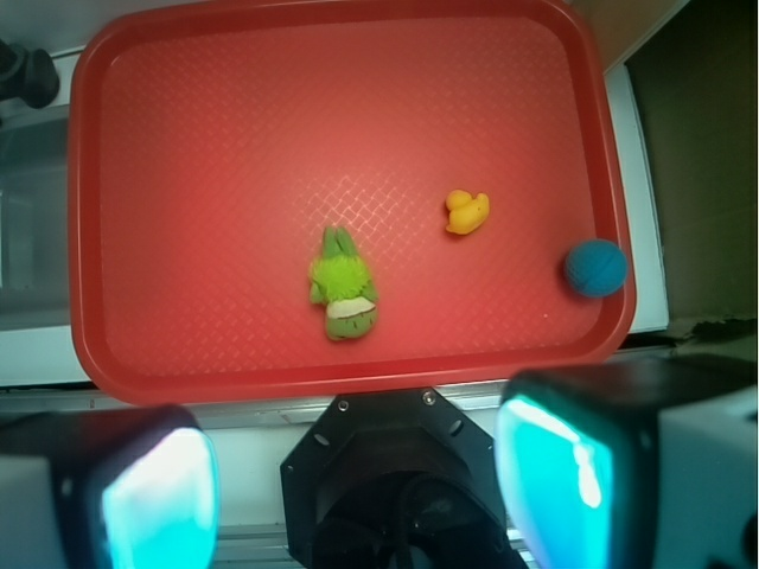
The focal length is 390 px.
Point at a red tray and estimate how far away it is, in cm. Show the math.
Pixel: (357, 119)
Endpoints: (67, 207), (621, 183)
Apparent size = √((621 − 67)² + (207 − 183)²) = 555 px
Real size ≈ 41.4 cm
Depth = focal length × real size ÷ apparent size = 390 × 41.4 ÷ 555 = 29.1 cm
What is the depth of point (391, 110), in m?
0.30
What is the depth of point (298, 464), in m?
0.26
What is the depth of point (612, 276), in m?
0.27
